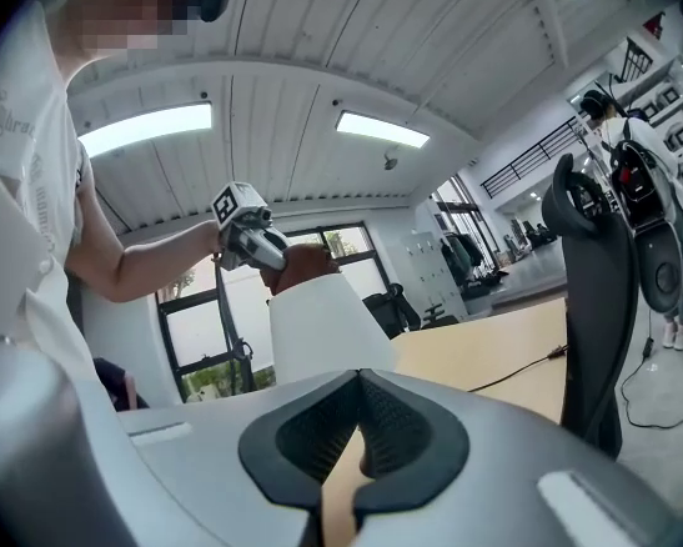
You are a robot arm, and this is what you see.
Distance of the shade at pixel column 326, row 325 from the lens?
about 25.4 cm

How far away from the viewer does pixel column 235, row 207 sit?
about 30.3 cm

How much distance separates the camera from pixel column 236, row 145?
about 156.2 cm

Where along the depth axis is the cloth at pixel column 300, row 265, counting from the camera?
about 30.9 cm

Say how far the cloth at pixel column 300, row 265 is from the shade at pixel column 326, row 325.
about 11.1 cm

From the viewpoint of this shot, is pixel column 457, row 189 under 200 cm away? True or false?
false

